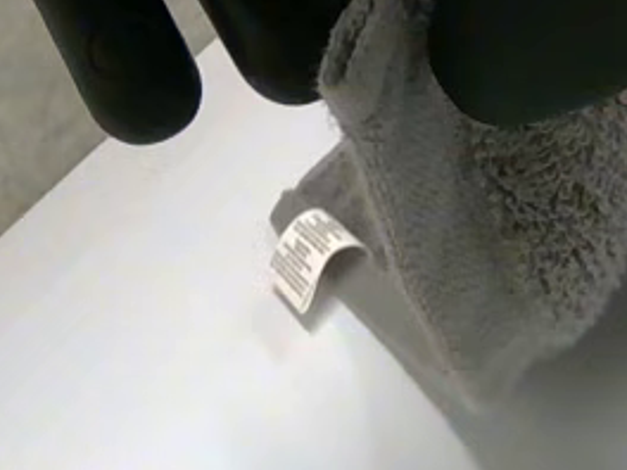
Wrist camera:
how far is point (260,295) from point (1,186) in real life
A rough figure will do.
Roughly 14 inches.
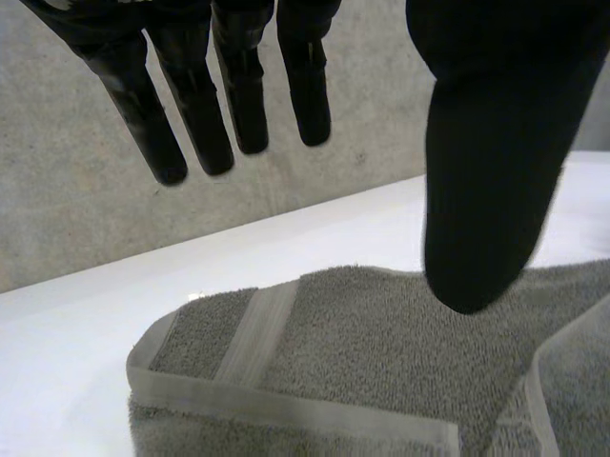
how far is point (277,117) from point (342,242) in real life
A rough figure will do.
Roughly 12 inches.
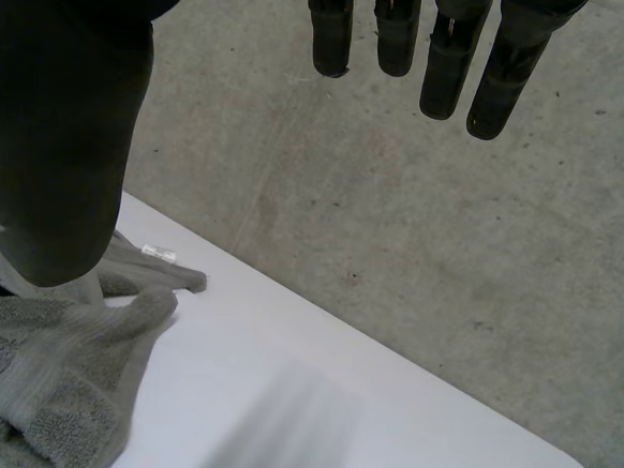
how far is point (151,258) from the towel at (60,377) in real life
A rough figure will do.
Roughly 10 inches.
